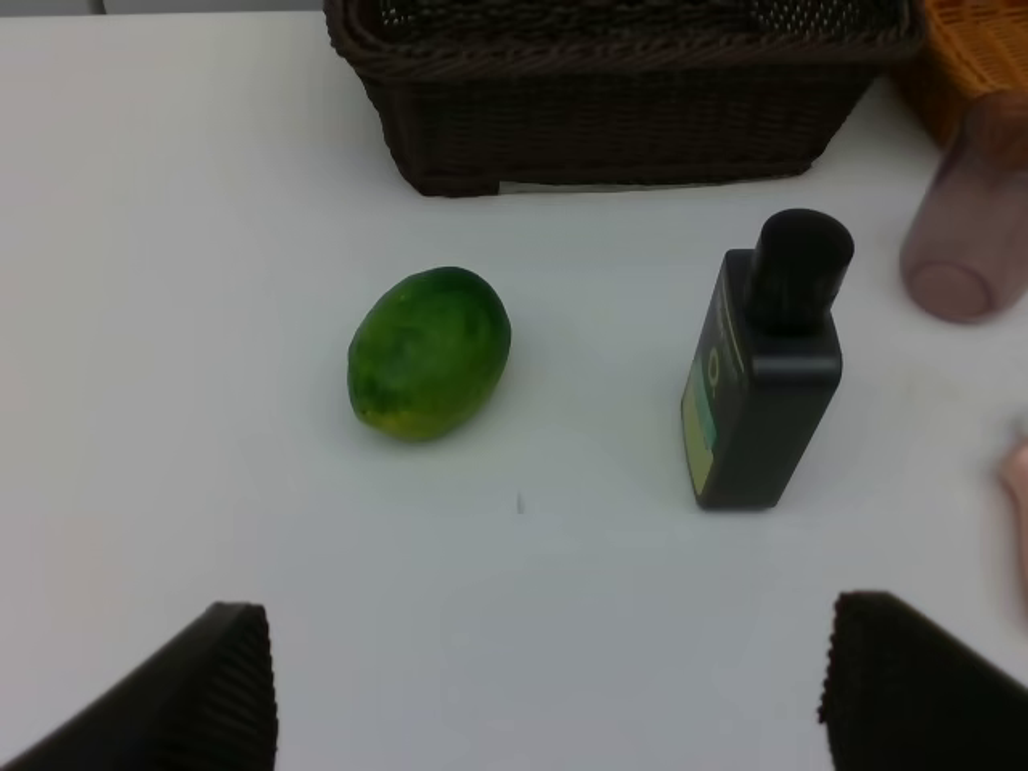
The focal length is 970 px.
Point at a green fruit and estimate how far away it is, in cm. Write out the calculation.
Pixel: (428, 352)
Edges: (378, 431), (480, 278)
Apparent size = √((480 − 378)² + (431 − 278)²) = 184 px
True size ≈ 8.0 cm
Distance from the camera = focal length × true size / apparent size = 970 × 8.0 / 184 = 42.2 cm
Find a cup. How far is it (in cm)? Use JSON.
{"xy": [964, 225], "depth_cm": 45.9}
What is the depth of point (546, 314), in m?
0.490
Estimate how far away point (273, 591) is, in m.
0.396
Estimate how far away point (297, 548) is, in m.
0.407
